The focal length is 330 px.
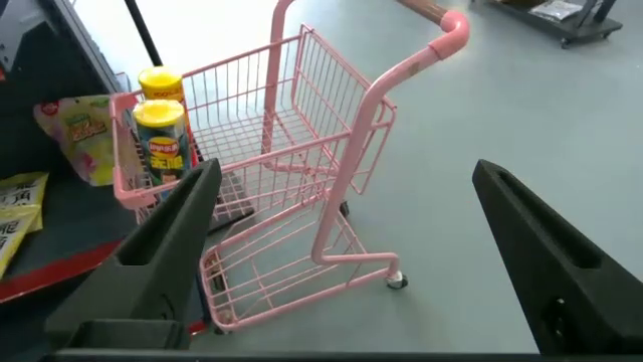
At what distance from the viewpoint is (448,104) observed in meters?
1.859

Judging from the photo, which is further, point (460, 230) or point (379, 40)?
point (379, 40)

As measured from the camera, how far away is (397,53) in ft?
7.661

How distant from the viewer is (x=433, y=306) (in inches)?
44.73

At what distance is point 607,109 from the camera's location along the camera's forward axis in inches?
74.03

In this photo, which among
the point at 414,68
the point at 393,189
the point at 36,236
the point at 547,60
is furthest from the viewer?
the point at 547,60

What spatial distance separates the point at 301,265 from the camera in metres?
1.203

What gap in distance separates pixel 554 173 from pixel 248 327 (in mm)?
1520

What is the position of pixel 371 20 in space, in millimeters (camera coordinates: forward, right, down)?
(2733, 432, -1351)

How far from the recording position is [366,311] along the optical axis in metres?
1.123

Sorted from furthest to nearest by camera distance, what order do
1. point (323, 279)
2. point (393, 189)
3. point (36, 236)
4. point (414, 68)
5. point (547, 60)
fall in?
1. point (547, 60)
2. point (393, 189)
3. point (323, 279)
4. point (36, 236)
5. point (414, 68)

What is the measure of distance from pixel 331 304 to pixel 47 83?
0.983 m

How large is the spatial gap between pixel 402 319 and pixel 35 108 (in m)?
1.152

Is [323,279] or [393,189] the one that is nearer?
[323,279]

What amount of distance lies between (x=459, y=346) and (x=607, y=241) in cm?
80.3

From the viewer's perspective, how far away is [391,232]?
4.361 feet

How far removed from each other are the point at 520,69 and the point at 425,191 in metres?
1.313

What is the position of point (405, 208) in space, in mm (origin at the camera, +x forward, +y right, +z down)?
(1401, 365, 110)

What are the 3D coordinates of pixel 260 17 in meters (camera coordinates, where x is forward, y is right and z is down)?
(2.690, -0.480, -1.354)

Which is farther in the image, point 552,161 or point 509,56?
point 509,56

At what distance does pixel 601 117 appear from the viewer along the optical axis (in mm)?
1832

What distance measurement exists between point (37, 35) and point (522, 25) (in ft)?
9.860

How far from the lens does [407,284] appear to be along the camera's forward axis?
1169 mm
